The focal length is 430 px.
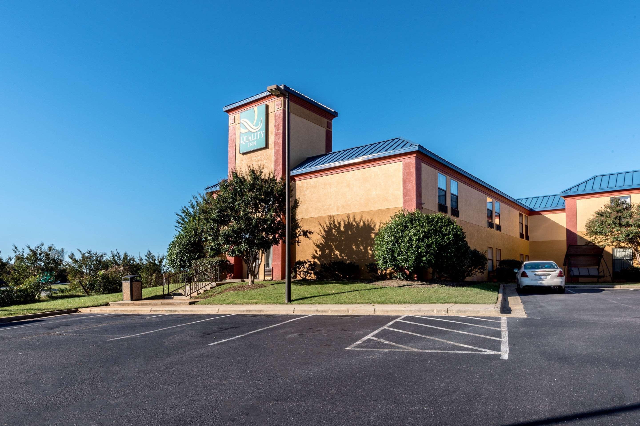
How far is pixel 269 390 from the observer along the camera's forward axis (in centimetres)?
531

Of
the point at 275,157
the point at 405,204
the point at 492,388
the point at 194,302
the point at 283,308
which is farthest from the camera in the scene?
the point at 275,157

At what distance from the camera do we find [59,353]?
8.30 meters

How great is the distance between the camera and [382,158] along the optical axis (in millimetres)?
21438

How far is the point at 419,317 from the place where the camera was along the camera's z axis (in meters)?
11.1

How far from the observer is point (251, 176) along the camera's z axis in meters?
19.9

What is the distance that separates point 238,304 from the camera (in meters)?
15.5

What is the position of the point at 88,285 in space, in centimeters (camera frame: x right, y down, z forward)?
(-1424, 446, 2650)

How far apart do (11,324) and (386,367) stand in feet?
45.0

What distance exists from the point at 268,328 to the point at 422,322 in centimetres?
367

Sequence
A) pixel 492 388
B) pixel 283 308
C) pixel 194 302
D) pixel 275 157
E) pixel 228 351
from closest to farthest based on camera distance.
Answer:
pixel 492 388 < pixel 228 351 < pixel 283 308 < pixel 194 302 < pixel 275 157

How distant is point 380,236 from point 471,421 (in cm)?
1474

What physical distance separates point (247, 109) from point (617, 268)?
28532mm

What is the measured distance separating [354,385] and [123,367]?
3.88 metres

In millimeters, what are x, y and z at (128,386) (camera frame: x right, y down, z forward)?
(-2578, 2339, 5801)

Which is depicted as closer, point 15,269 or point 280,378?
point 280,378

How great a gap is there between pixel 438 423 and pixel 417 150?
1727cm

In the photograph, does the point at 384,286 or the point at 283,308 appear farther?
the point at 384,286

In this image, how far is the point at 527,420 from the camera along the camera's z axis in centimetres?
411

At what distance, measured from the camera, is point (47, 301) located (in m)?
23.2

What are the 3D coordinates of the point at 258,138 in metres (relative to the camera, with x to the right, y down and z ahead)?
(-3.68, -4.45, 25.80)

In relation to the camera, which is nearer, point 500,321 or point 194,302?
point 500,321

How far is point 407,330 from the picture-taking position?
9234mm
